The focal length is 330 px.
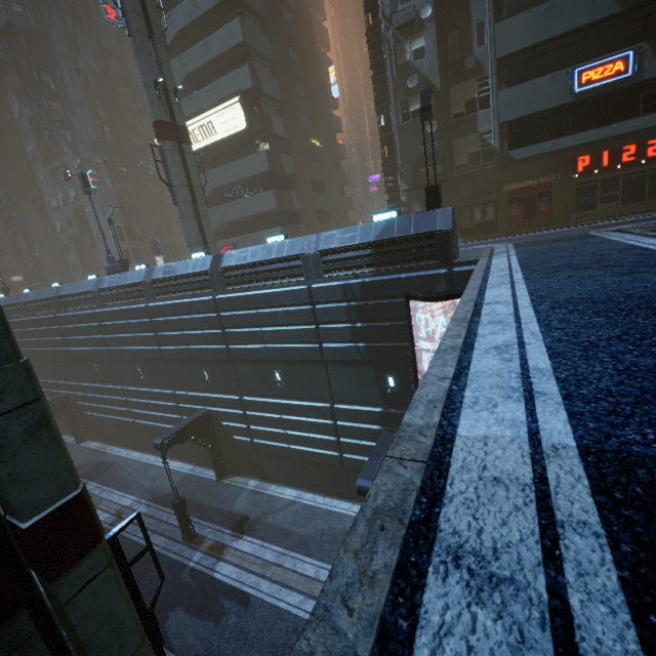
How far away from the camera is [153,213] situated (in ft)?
153

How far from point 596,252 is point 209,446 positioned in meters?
21.3

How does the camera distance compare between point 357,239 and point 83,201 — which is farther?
point 83,201

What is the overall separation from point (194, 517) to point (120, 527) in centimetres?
1437

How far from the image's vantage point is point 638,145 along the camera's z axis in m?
17.5

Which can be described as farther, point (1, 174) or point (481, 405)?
point (1, 174)

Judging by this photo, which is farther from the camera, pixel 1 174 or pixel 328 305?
pixel 1 174

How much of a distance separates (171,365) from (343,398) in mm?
12356

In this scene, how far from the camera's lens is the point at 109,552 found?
20.3 ft

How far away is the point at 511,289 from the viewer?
20.9ft

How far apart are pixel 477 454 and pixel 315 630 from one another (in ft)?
4.51

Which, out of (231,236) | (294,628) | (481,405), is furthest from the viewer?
(231,236)

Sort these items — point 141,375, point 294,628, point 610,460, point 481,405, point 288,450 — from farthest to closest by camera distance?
point 141,375 → point 288,450 → point 294,628 → point 481,405 → point 610,460

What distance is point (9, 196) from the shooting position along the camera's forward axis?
46.4 meters

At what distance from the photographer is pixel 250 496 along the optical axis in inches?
770

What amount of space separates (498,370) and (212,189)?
3207 cm

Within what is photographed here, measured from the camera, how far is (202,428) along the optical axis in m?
20.2

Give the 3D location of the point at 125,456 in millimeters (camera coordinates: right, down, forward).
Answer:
(-16375, 10405, 26531)

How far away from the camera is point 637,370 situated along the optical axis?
2.75 meters

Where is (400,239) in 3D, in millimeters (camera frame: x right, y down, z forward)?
(2840, -3484, 12891)

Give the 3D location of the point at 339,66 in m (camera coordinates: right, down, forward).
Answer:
(1.72, -38.20, 47.84)

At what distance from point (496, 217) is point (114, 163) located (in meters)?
46.2

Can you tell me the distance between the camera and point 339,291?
1414cm
